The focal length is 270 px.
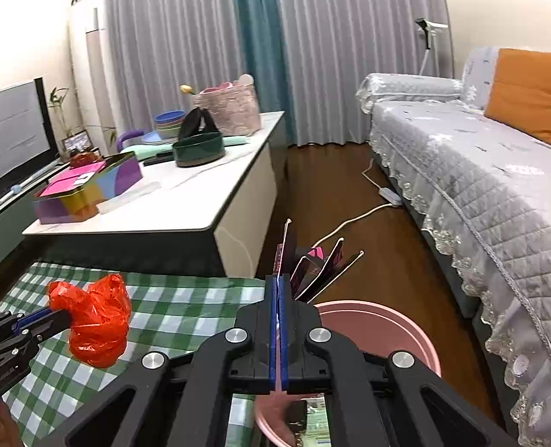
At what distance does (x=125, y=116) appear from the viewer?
77.96 inches

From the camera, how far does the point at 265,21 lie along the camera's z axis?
159.7 cm

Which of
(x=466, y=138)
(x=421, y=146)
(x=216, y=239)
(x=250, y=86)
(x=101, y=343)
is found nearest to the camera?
(x=101, y=343)

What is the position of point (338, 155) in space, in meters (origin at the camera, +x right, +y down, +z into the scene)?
(0.464, -0.497, 1.874)

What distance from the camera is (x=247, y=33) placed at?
166.2 cm

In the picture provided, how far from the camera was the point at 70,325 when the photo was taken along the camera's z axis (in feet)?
0.549

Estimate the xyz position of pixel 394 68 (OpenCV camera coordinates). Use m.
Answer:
(0.951, -1.235, 1.704)

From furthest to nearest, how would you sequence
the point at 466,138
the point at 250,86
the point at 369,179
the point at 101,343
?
the point at 369,179, the point at 250,86, the point at 466,138, the point at 101,343

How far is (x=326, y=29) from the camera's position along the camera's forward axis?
1620 millimetres

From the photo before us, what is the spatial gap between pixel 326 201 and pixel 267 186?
0.544 m

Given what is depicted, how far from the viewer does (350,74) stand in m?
1.790

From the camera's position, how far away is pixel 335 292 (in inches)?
30.35

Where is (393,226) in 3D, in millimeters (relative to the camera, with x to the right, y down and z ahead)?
(482, 13, 1017)

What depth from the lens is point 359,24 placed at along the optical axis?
5.124 feet

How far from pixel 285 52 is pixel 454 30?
1.422 metres

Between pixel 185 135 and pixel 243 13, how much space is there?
1.582 meters

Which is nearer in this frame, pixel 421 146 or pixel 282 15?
pixel 421 146

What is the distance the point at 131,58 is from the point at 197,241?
240.2 cm

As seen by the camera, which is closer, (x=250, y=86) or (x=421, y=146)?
(x=421, y=146)

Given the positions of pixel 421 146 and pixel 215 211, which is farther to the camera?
pixel 421 146

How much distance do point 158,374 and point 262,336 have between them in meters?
0.035

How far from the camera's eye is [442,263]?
670 millimetres

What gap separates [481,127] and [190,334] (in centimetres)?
113.0
